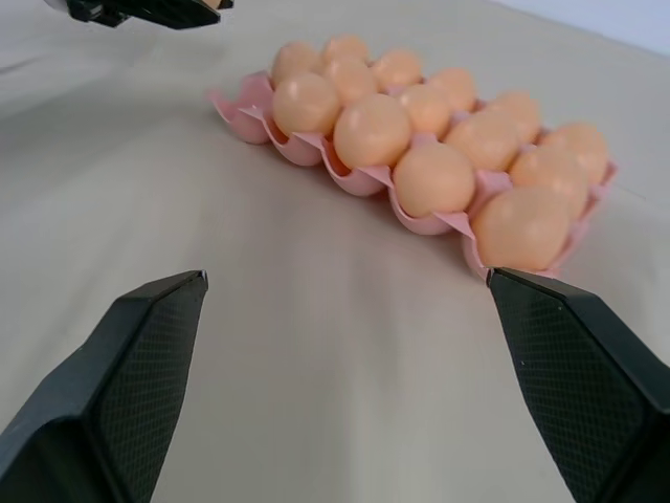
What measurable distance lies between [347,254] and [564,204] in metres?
0.10

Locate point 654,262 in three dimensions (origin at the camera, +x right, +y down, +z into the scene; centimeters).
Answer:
(18.0, 0.6, 22.6)

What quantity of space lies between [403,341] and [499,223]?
69 millimetres

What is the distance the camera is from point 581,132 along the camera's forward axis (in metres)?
0.23

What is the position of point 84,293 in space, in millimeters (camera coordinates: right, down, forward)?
(-109, 19, 181)

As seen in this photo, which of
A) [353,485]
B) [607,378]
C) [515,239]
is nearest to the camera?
[607,378]

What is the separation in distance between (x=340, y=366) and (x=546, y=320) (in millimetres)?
102

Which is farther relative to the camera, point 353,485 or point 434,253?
point 434,253

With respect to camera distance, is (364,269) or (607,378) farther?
(364,269)

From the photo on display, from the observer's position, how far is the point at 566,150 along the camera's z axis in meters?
0.21

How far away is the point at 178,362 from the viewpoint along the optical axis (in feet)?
0.27

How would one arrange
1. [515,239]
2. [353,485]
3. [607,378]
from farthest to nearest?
[515,239] → [353,485] → [607,378]

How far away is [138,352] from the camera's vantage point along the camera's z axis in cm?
6.6

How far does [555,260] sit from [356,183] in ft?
0.35

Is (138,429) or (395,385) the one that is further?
(395,385)

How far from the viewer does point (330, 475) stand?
0.445 feet

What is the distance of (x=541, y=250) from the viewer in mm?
183

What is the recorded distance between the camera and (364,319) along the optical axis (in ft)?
0.60

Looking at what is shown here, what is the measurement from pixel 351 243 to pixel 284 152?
0.08 m

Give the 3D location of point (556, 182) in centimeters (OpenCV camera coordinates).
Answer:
(10.5, -3.2, 19.0)

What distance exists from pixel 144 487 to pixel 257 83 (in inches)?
9.94

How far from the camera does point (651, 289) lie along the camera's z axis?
0.21 meters

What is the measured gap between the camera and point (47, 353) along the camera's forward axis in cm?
16.0
